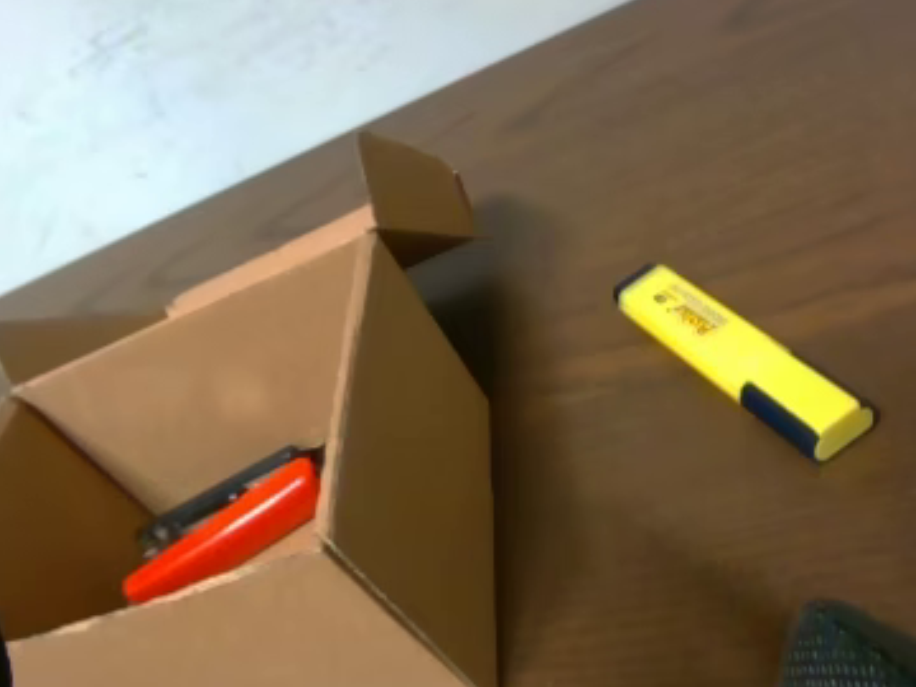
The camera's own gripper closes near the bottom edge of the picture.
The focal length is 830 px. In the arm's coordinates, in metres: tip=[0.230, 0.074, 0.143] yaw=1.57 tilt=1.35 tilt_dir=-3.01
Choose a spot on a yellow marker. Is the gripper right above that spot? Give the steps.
Yellow marker: at (812, 413)
Where the gripper would land: below the image
Error right in the image ~ 0.068 m
Error up in the image ~ 0.133 m
Image right, in the arm's axes = (cos(yaw), sin(yaw)) = (cos(1.57), sin(1.57)) = (0.001, 1.000)
Image up, in the arm's axes = (-sin(yaw), cos(yaw)) = (-1.000, 0.001)
Move = error right * image right + error up * image up = 0.068 * (0.001, 1.000) + 0.133 * (-1.000, 0.001) = (-0.133, 0.068) m
New position = tip + move = (0.230, 0.074) + (-0.133, 0.068) = (0.097, 0.142) m
Distance to move = sqrt((-0.133)**2 + 0.068**2) = 0.149 m
Lined up (within 0.02 m)? 0.149 >= 0.02, so no
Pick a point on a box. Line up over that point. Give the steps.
Box: at (326, 645)
Where the gripper would land: below the image
Error right in the image ~ -0.076 m
Error up in the image ~ 0.077 m
Image right, in the arm's axes = (cos(yaw), sin(yaw)) = (cos(1.57), sin(1.57)) = (0.001, 1.000)
Image up, in the arm's axes = (-sin(yaw), cos(yaw)) = (-1.000, 0.001)
Move = error right * image right + error up * image up = -0.076 * (0.001, 1.000) + 0.077 * (-1.000, 0.001) = (-0.077, -0.076) m
New position = tip + move = (0.230, 0.074) + (-0.077, -0.076) = (0.153, -0.002) m
Distance to move = sqrt((-0.077)**2 + (-0.076)**2) = 0.108 m
Lined up to begin with (within 0.02 m)? 0.108 >= 0.02, so no
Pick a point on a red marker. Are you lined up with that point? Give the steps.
Red marker: at (270, 510)
Where the gripper would land: below the image
Error right in the image ~ -0.135 m
Error up in the image ~ 0.178 m
Image right, in the arm's axes = (cos(yaw), sin(yaw)) = (cos(1.57), sin(1.57)) = (0.001, 1.000)
Image up, in the arm's axes = (-sin(yaw), cos(yaw)) = (-1.000, 0.001)
Move = error right * image right + error up * image up = -0.135 * (0.001, 1.000) + 0.178 * (-1.000, 0.001) = (-0.178, -0.135) m
New position = tip + move = (0.230, 0.074) + (-0.178, -0.135) = (0.052, -0.061) m
Distance to move = sqrt((-0.178)**2 + (-0.135)**2) = 0.223 m
Lined up (within 0.02 m)? 0.223 >= 0.02, so no
